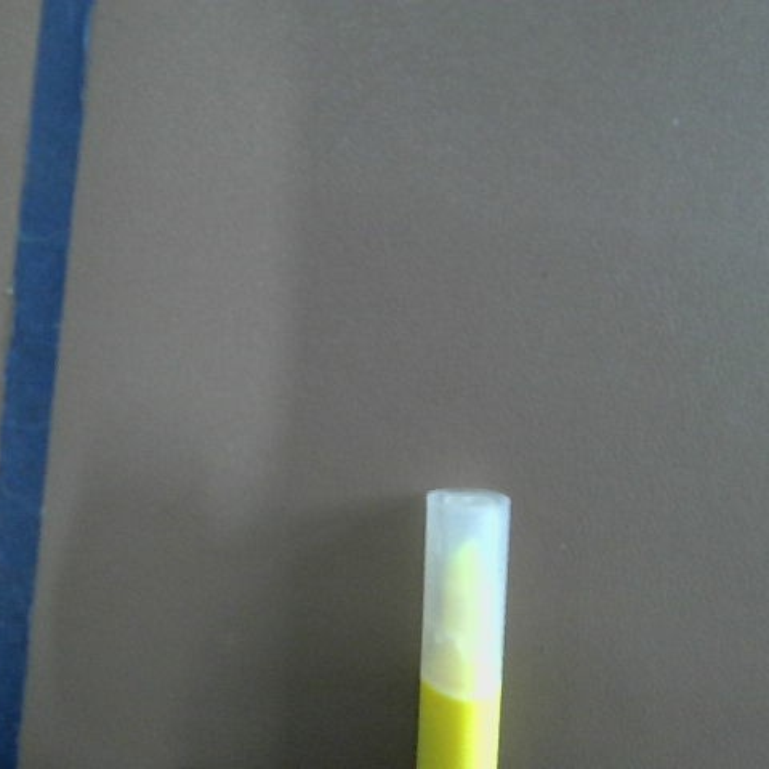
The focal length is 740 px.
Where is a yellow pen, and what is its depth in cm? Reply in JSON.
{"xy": [467, 519], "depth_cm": 14.1}
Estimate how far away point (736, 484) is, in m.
0.149
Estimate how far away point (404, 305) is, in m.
0.145
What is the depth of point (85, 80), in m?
0.141
